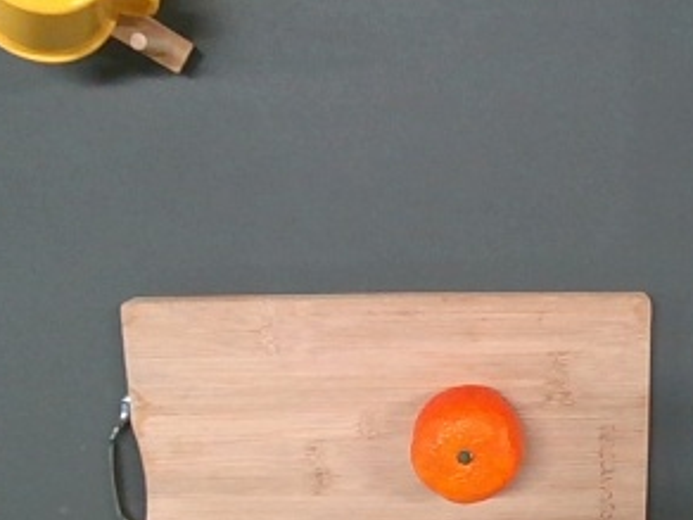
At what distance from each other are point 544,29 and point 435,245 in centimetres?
14.7

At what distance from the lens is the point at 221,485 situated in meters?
0.613

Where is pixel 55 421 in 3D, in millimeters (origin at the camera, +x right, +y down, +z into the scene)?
(-186, 107, 633)

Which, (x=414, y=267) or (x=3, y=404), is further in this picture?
(x=3, y=404)

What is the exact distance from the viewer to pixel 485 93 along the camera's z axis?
0.564m

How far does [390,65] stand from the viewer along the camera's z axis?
57.1 cm

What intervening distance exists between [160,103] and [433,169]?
0.559ft

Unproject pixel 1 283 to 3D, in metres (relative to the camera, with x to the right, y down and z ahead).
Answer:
(-0.214, 0.017, 0.626)

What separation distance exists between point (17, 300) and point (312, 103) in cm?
22.7

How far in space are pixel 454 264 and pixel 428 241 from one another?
0.022 metres

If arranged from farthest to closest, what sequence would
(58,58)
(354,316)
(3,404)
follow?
(3,404)
(354,316)
(58,58)

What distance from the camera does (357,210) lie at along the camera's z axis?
58.5cm

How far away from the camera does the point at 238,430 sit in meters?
0.605

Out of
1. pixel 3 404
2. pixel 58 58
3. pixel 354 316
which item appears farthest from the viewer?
pixel 3 404

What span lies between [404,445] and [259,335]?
0.377ft

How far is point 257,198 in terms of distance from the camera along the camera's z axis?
594 mm

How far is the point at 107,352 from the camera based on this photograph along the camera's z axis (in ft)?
2.038

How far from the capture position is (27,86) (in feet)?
1.989

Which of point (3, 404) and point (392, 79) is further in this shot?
point (3, 404)

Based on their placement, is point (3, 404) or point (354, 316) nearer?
point (354, 316)

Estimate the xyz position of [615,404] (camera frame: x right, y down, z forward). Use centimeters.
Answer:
(17.1, 9.2, 56.3)

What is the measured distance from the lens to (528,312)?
565 mm

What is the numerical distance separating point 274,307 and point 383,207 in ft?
0.303
